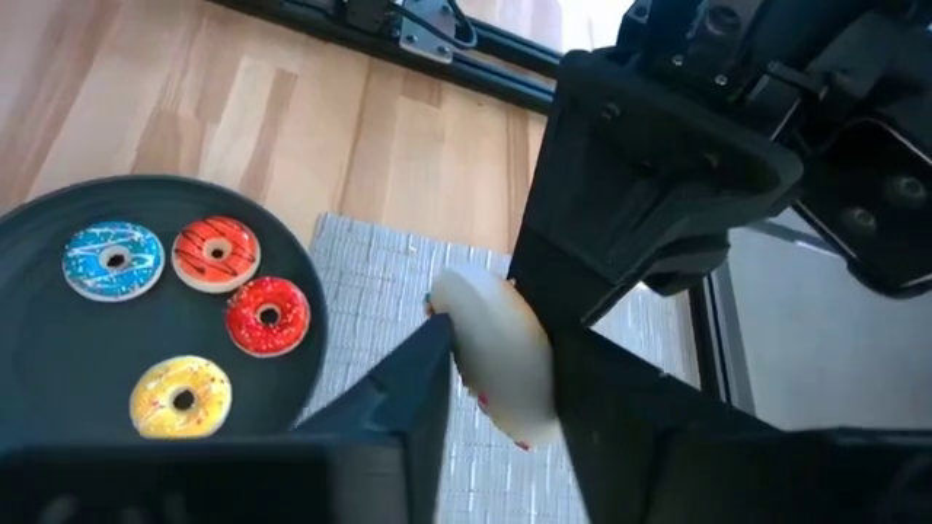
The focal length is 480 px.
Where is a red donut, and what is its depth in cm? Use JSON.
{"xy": [267, 307], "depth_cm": 29.9}
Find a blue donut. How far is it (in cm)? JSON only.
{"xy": [114, 253], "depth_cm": 27.5}
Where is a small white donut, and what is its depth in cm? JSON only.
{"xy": [503, 342], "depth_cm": 9.9}
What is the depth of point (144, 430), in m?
0.255
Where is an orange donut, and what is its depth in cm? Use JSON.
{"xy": [214, 249], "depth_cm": 29.9}
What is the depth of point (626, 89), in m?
0.109
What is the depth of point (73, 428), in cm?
24.9
